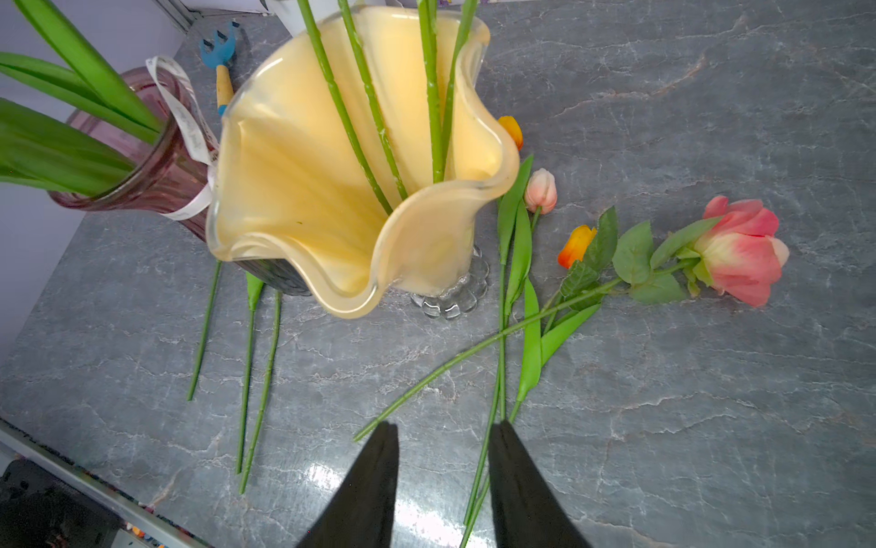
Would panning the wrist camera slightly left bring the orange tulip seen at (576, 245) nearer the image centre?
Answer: no
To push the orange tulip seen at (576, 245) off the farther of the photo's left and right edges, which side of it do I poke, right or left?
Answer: right
